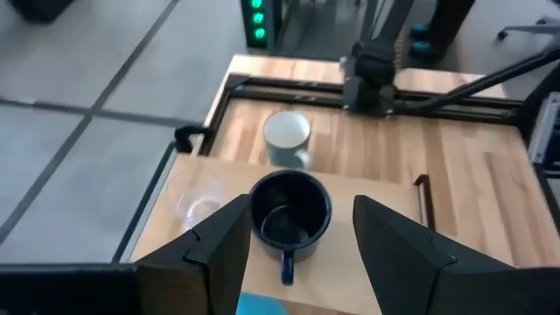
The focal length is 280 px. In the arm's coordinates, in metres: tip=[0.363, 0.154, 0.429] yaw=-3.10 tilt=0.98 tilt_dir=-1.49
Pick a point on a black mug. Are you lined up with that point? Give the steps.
Black mug: pixel (290, 210)
Going straight down, the gripper lands: below the picture
Offset right in the picture ≈ -0.015 m
Offset up in the picture ≈ 0.136 m
Picture right, in the arm's axes = (cos(yaw), sin(yaw)) = (cos(-3.10), sin(-3.10)) = (-0.999, -0.042)
Picture up, in the arm's axes = (-sin(yaw), cos(yaw)) = (0.042, -0.999)
Move = offset right × picture right + offset up × picture up = -0.015 × (-0.999, -0.042) + 0.136 × (0.042, -0.999) = (0.021, -0.135) m
Goal = tip + move = (0.363, 0.154) + (0.021, -0.135) = (0.384, 0.019) m
Distance to move = √(0.021² + (-0.135)²) = 0.137 m
Lined up (within 0.02 m)? 0.137 ≥ 0.02, so no
